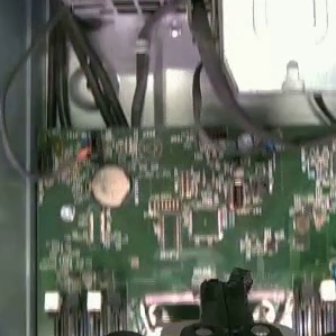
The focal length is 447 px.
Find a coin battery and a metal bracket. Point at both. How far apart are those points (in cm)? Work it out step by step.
Coin battery: at (110, 186), depth ≈ 23.0 cm
Metal bracket: at (289, 7), depth ≈ 16.0 cm
Difference in the image plane ≈ 10.9 cm
Depth difference = 23.0 − 16.0 = 7.0 cm
Straight-line distance = √(difference in the image plane² + depth difference²) = √(10.9² + 7.0²) = 13.0 cm
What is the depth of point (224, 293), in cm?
13.8
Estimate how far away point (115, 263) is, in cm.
23.4
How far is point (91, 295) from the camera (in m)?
0.215
